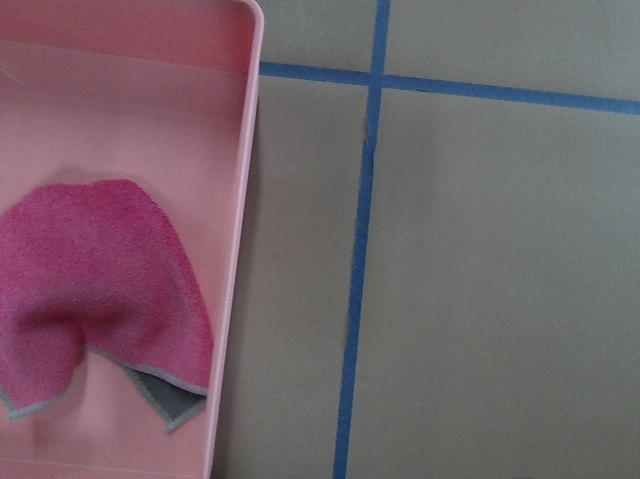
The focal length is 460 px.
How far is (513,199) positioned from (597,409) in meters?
0.182

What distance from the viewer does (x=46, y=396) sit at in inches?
12.03

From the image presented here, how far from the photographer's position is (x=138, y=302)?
12.49 inches

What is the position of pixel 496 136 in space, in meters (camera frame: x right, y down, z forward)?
(0.137, -0.080, 0.360)

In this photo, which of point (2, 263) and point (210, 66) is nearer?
point (2, 263)

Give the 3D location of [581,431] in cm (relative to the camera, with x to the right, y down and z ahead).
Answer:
(20.9, 15.4, 36.9)

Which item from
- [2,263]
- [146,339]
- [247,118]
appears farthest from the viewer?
[146,339]

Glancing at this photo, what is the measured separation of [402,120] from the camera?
1.165ft

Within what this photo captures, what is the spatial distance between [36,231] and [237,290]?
13.8 centimetres

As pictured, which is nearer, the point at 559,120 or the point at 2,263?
the point at 2,263

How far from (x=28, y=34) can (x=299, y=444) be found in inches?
14.06

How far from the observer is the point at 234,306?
0.352 m

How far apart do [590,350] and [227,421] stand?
0.952 ft

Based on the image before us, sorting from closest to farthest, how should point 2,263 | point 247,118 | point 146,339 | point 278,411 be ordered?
point 247,118 → point 2,263 → point 146,339 → point 278,411

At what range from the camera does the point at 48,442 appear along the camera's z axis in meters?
0.344

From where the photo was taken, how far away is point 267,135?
1.147ft

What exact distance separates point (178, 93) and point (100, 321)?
6.82 inches

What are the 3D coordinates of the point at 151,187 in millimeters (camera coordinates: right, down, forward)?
(-125, -39, 344)

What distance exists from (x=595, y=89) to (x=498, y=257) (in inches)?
6.03

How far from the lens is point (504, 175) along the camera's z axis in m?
0.361

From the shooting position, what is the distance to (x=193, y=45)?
0.310 meters

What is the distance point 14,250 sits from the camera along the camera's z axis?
0.964ft
